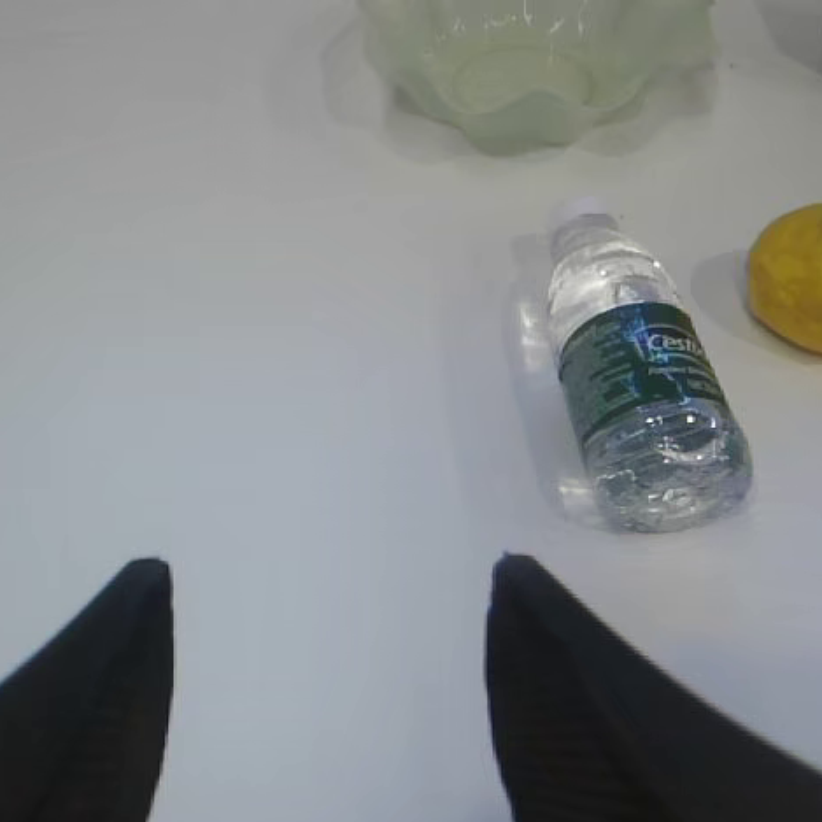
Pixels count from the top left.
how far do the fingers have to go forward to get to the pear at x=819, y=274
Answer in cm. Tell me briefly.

Around 28.7 centimeters to go.

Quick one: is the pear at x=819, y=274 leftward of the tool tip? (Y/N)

N

